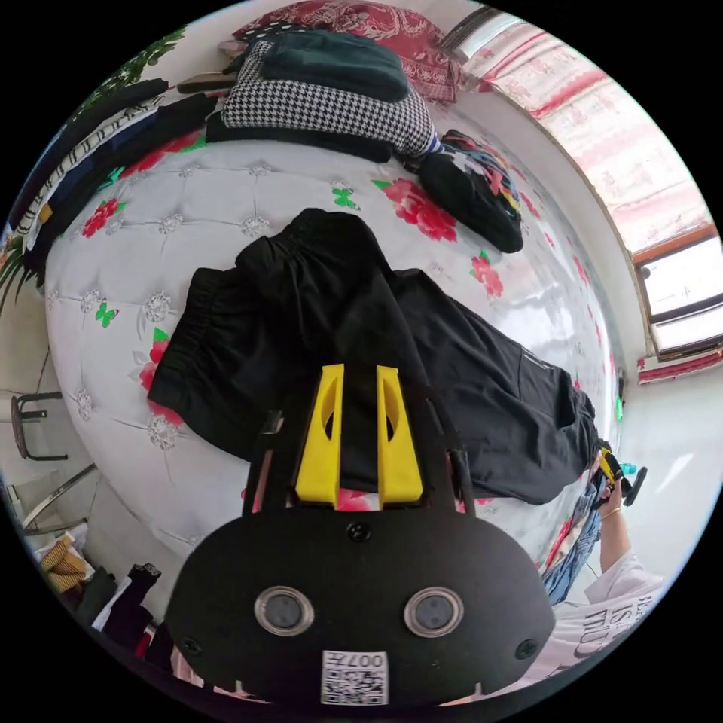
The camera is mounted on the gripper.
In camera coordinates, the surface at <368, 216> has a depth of 9 inches.
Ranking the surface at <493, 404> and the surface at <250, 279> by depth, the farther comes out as the surface at <493, 404>.
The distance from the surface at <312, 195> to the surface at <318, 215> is 2 inches.
